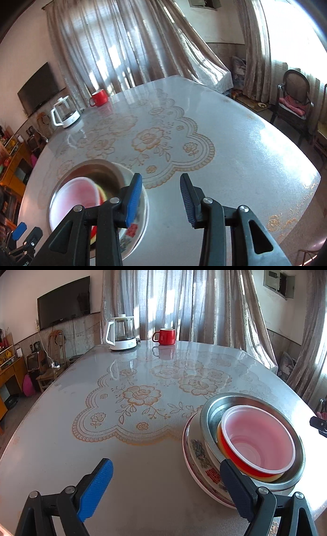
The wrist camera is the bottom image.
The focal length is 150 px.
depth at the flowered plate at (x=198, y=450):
172 mm
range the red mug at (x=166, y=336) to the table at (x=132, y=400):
510 mm
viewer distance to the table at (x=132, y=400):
318 mm
